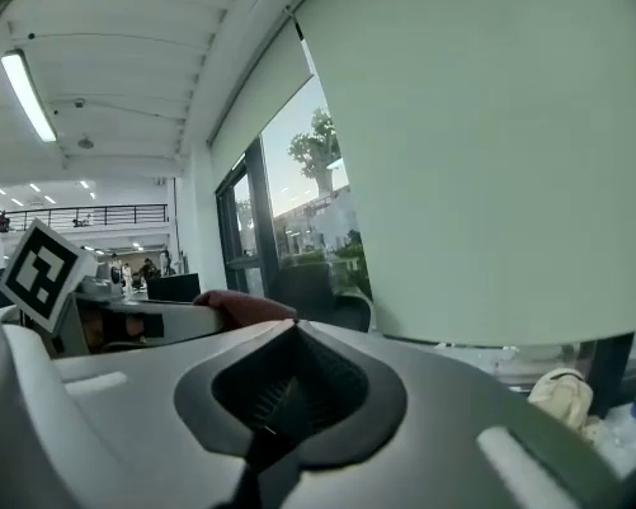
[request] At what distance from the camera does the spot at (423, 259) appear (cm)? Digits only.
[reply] 54.9
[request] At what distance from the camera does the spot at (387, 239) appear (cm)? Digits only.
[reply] 62.5
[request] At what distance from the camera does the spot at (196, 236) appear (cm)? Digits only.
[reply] 187.8
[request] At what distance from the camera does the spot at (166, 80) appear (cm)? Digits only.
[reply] 109.4
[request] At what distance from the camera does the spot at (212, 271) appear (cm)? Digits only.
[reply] 193.1
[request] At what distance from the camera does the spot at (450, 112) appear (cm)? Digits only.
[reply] 39.0
